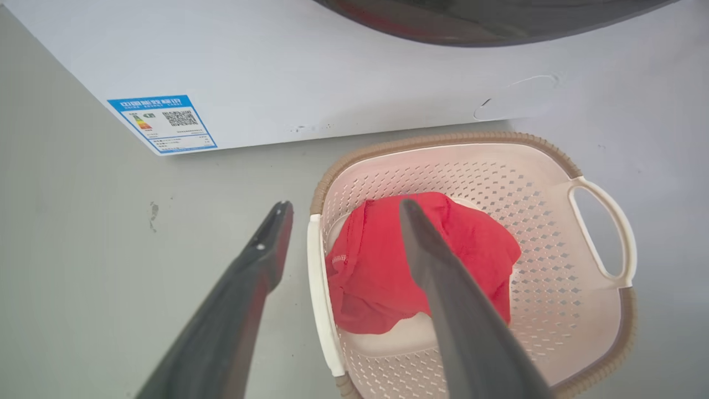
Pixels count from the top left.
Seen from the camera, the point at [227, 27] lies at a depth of 8.2 inches.
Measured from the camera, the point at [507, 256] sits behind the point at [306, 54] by 3.3 inches.
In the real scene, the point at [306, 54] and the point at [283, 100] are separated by 2.9 inches, point to point.
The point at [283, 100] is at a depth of 12.2 inches.
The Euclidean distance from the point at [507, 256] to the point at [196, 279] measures 15.8 inches.
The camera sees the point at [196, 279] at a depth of 13.9 inches.
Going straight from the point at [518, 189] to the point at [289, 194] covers 12.5 inches.
